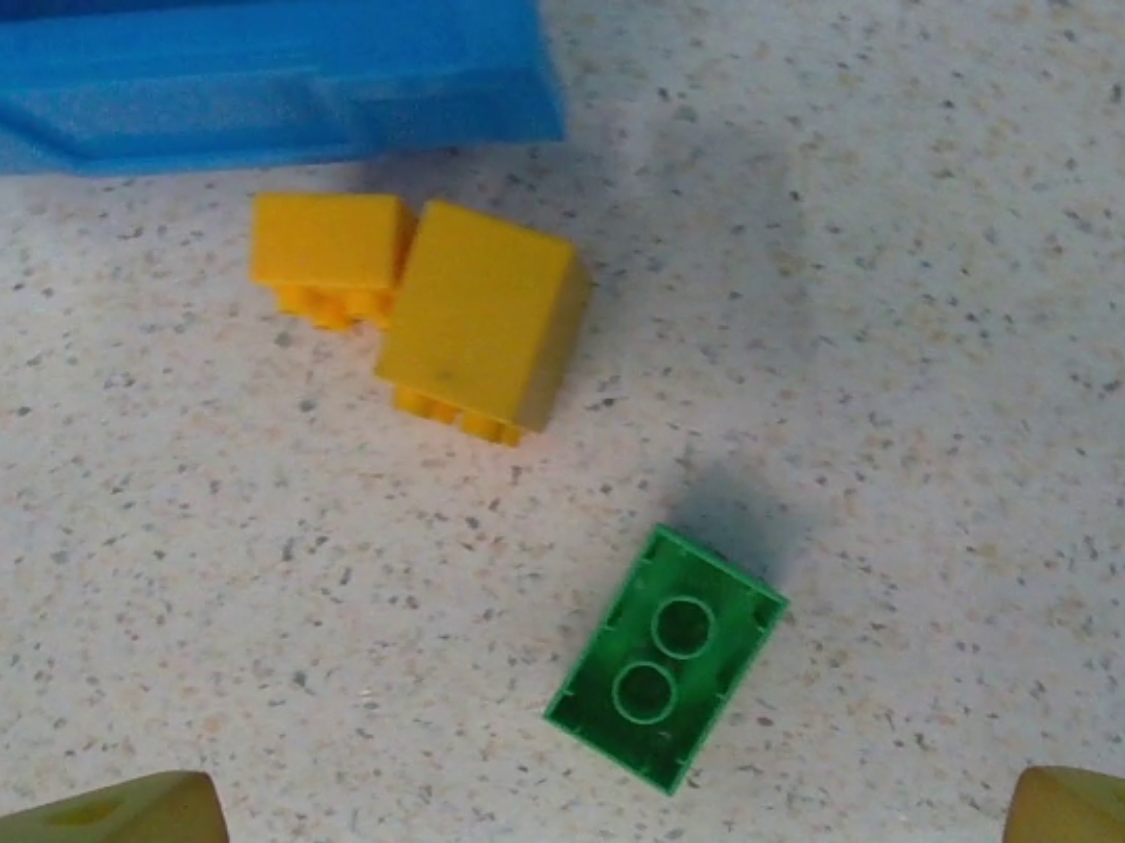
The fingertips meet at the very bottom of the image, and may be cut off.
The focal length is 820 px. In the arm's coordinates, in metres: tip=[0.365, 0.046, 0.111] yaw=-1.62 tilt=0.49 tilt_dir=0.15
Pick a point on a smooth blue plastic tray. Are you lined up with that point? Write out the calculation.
Smooth blue plastic tray: at (42, 84)
Going straight down, the gripper lands at: (649, 679)
Offset right in the picture: about -0.110 m
Offset up in the picture: about 0.116 m
Picture right, in the arm's axes = (cos(yaw), sin(yaw)) = (cos(-1.62), sin(-1.62)) = (-0.049, -0.999)
Picture up, in the arm's axes = (-sin(yaw), cos(yaw)) = (0.999, -0.049)
Move = offset right * picture right + offset up * picture up = -0.110 * (-0.049, -0.999) + 0.116 * (0.999, -0.049) = (0.121, 0.104) m
New position = tip + move = (0.365, 0.046) + (0.121, 0.104) = (0.486, 0.150) m
Length of the move = sqrt(0.121^2 + 0.104^2) = 0.160 m
Lined up (within 0.02 m)? 0.160 >= 0.02, so no
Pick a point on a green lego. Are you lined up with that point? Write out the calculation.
Green lego: at (687, 624)
Going straight down, the gripper lands at: (649, 679)
Offset right in the picture: about 0.007 m
Offset up in the picture: about 0.011 m
Picture right, in the arm's axes = (cos(yaw), sin(yaw)) = (cos(-1.62), sin(-1.62)) = (-0.049, -0.999)
Picture up, in the arm's axes = (-sin(yaw), cos(yaw)) = (0.999, -0.049)
Move = offset right * picture right + offset up * picture up = 0.007 * (-0.049, -0.999) + 0.011 * (0.999, -0.049) = (0.011, -0.008) m
New position = tip + move = (0.365, 0.046) + (0.011, -0.008) = (0.376, 0.038) m
Length of the move = sqrt(0.011^2 + (-0.008)^2) = 0.014 m
Lined up (within 0.02 m)? 0.014 < 0.02, so yes
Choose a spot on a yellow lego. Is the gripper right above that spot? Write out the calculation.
Yellow lego: at (493, 301)
Going straight down, the gripper lands at: (649, 679)
Offset right in the picture: about -0.030 m
Offset up in the picture: about 0.078 m
Picture right, in the arm's axes = (cos(yaw), sin(yaw)) = (cos(-1.62), sin(-1.62)) = (-0.049, -0.999)
Picture up, in the arm's axes = (-sin(yaw), cos(yaw)) = (0.999, -0.049)
Move = offset right * picture right + offset up * picture up = -0.030 * (-0.049, -0.999) + 0.078 * (0.999, -0.049) = (0.079, 0.026) m
New position = tip + move = (0.365, 0.046) + (0.079, 0.026) = (0.444, 0.072) m
Length of the move = sqrt(0.079^2 + 0.026^2) = 0.083 m
Lined up (within 0.02 m)? 0.083 >= 0.02, so no
